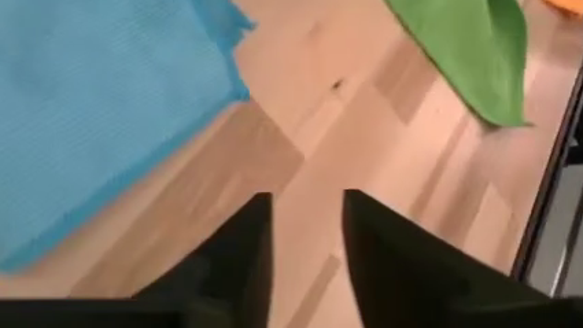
Q: Was the camera aimed too far right to have the blue towel at [33, 26] centred?
A: yes
Q: If a hook dragged the blue towel at [33, 26] horizontally until it reached the nearer side edge of the picture, would it move right or left?
A: left
